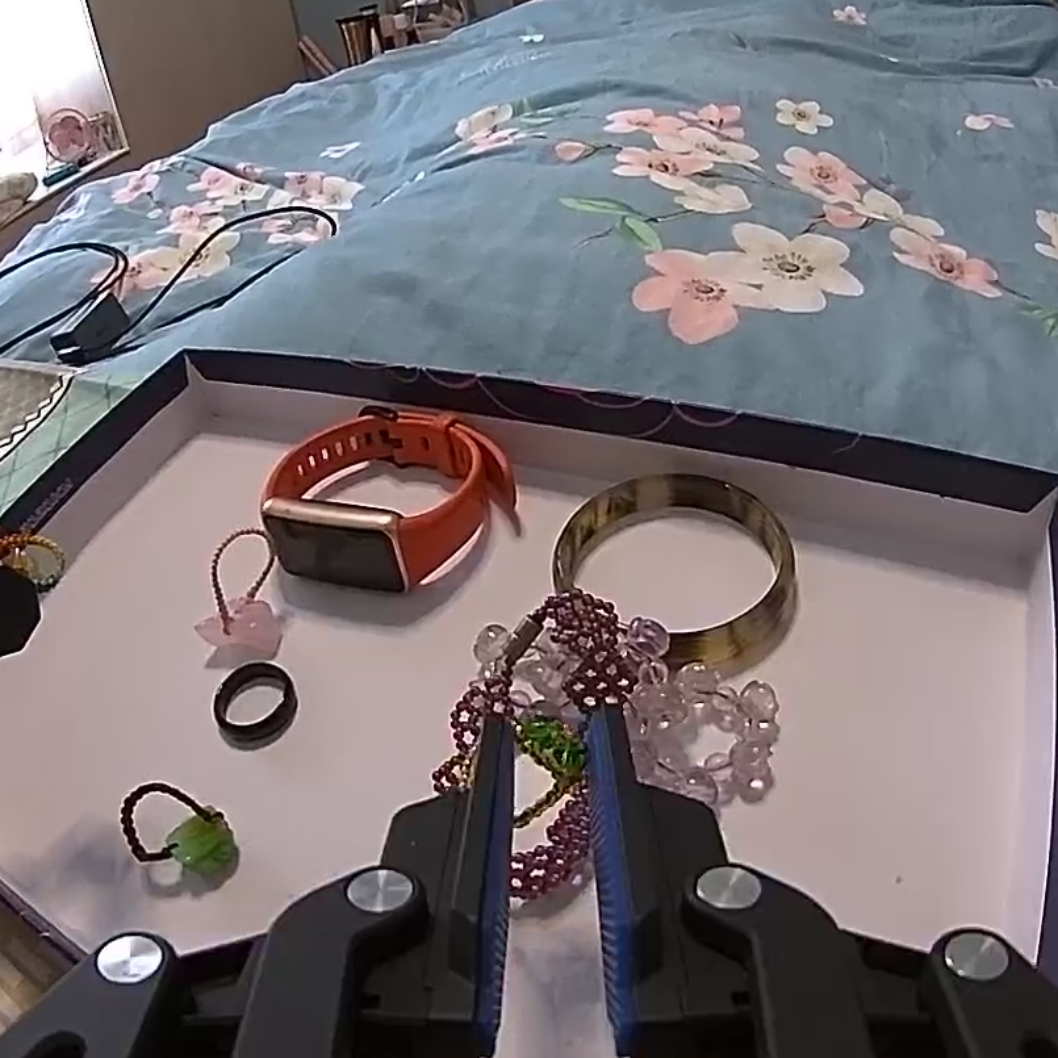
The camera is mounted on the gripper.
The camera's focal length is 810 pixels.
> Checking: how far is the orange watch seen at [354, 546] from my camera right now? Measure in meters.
Looks like 0.207 m.
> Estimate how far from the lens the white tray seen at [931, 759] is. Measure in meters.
0.161 m.
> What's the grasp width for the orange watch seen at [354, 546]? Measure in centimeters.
Looks like 6.8 cm.
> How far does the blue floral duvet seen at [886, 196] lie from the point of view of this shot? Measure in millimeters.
It's about 593 mm away.
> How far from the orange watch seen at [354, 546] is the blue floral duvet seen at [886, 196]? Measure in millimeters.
Approximately 589 mm.
